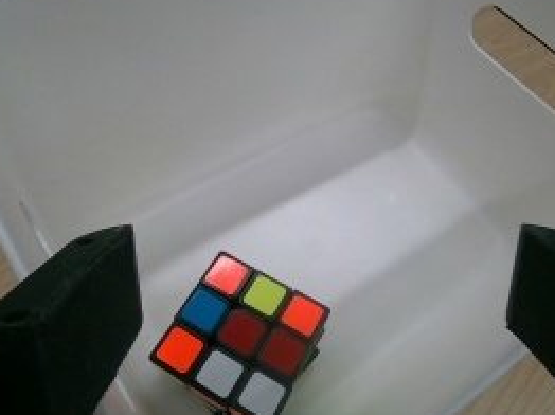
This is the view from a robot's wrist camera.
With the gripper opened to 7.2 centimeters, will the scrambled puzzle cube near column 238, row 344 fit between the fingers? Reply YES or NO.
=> YES
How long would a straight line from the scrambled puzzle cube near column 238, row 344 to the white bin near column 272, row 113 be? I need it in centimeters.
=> That's roughly 15.4 centimeters.
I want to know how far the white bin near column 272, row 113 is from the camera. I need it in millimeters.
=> Its depth is about 287 millimeters.
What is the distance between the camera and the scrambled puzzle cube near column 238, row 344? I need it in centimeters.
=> Approximately 18.9 centimeters.
